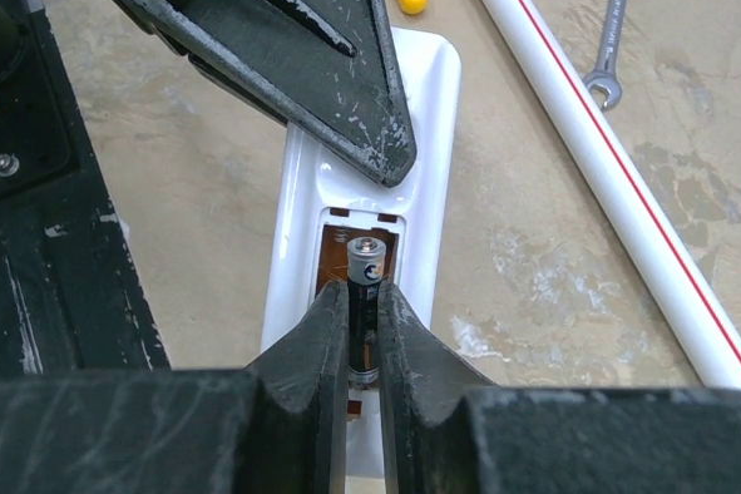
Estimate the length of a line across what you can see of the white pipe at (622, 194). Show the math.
Physical size ≈ 2.4 cm
Edge pixels: (603, 207), (643, 182)
Apparent size = sqrt((643 - 603)^2 + (207 - 182)^2) = 47 px
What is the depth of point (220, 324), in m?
0.280
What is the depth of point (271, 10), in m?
0.141
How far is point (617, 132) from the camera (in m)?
0.325
